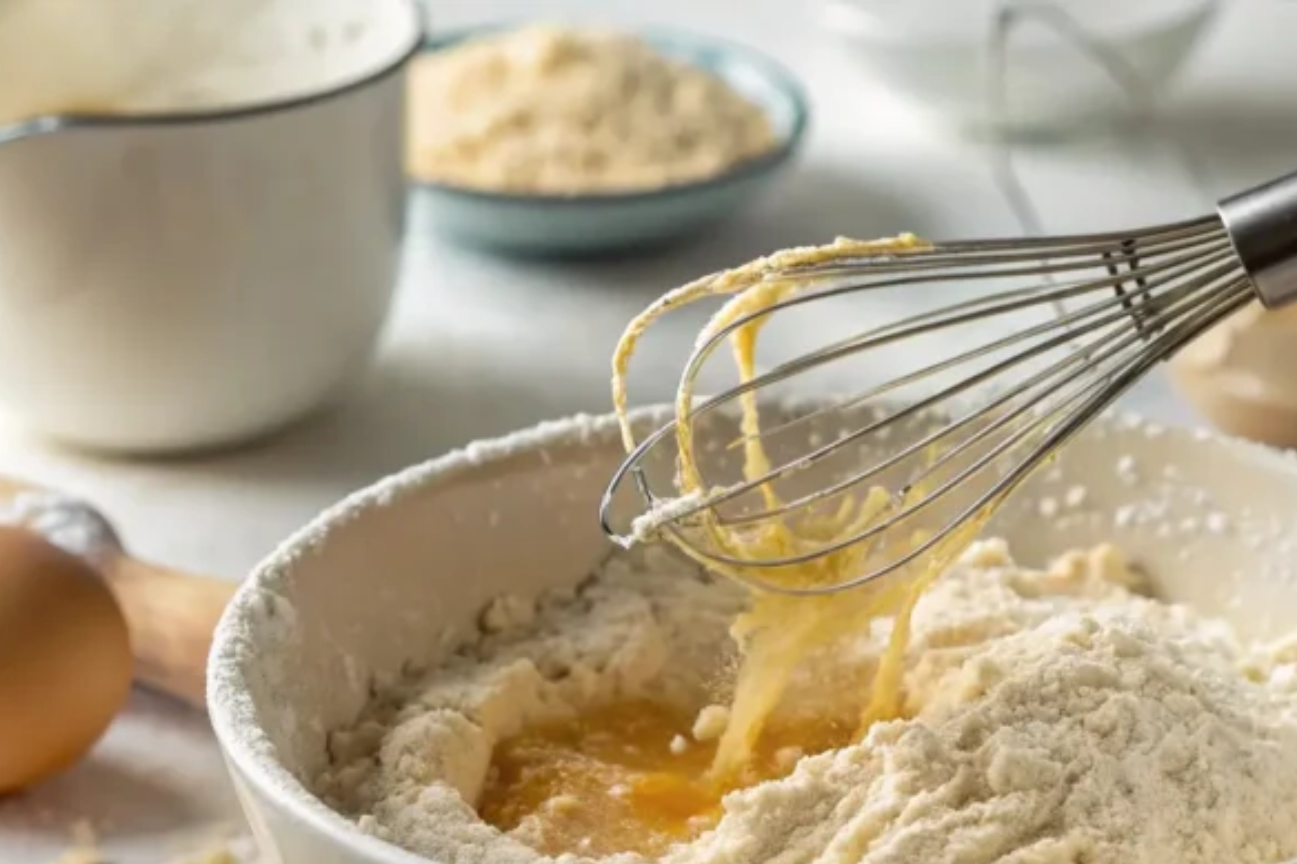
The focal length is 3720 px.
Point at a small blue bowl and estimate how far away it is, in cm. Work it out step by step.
Pixel: (622, 207)
Edges: (440, 236), (809, 107)
Span in pixels = √((809 − 440)² + (236 − 107)²) = 391 px
Real span ≈ 9.2 cm
Distance from the camera = focal length × real span ÷ span in pixels = 3720 × 9.2 ÷ 391 = 87.5 cm
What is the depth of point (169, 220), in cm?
75.9
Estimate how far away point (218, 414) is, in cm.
79.2
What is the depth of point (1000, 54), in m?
0.94
